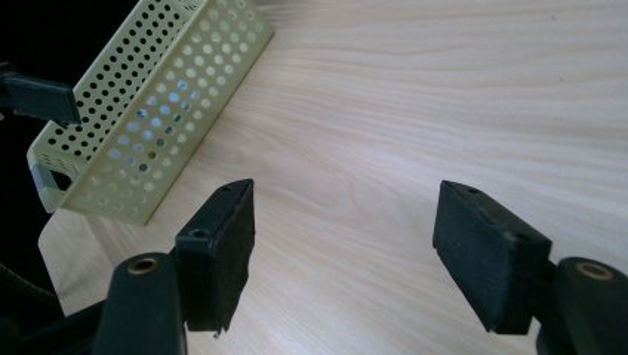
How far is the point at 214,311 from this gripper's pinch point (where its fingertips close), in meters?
0.06

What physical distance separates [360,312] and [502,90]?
159 millimetres

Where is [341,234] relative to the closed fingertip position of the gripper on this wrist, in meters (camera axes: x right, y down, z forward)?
(0.010, 0.031, 0.101)

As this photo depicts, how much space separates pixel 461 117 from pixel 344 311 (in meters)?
0.14

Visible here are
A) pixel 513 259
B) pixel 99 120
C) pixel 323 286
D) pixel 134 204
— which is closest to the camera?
pixel 513 259

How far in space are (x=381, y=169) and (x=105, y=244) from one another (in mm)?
338

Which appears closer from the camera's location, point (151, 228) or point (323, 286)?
point (323, 286)

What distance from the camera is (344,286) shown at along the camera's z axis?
19.7cm

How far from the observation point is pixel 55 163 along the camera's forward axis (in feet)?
1.30

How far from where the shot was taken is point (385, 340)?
0.562 feet

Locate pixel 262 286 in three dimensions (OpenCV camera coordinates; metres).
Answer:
(-0.036, 0.078, 0.229)

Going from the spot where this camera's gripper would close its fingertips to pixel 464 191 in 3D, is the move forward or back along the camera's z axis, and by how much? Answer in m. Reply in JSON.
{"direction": "back", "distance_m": 0.032}

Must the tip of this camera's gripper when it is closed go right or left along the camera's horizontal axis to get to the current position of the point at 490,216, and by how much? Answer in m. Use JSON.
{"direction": "right", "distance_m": 0.029}

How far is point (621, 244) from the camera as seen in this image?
0.14 meters

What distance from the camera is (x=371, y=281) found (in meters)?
0.19

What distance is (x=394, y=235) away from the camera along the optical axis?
19.3cm

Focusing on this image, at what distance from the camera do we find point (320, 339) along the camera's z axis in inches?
7.49

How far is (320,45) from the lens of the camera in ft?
1.04

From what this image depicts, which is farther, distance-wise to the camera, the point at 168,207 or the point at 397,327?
the point at 168,207

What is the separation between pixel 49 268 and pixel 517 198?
1.764 ft

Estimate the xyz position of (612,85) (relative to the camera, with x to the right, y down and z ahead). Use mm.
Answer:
(155, -48, 166)

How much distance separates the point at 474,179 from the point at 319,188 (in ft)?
0.34

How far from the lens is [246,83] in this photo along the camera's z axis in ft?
1.18

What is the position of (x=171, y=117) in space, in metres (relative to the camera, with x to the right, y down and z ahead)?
(-0.142, -0.060, 0.321)

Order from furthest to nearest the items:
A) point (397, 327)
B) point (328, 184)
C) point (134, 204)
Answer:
point (134, 204)
point (328, 184)
point (397, 327)

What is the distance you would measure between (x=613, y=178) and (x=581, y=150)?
0.063 ft

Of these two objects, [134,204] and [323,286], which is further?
[134,204]
